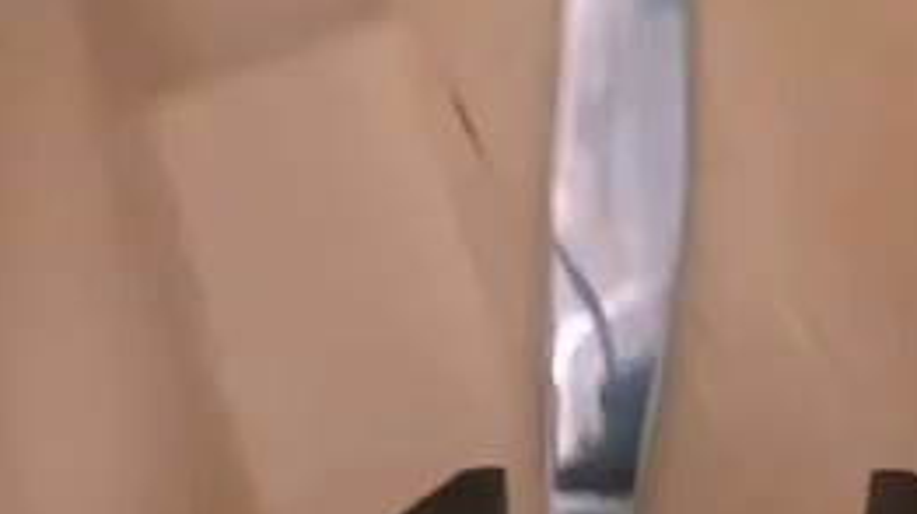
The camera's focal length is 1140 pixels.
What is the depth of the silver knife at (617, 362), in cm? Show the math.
Real size ≈ 1.6 cm
Endpoints: (550, 359), (662, 365)
Size in the image = √((662 − 550)² + (365 − 359)²) = 112 px
Distance from the camera = focal length × real size / size in the image = 1140 × 1.6 / 112 = 16.3 cm
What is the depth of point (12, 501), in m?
0.170
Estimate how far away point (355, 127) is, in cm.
17.1
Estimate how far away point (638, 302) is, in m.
0.165
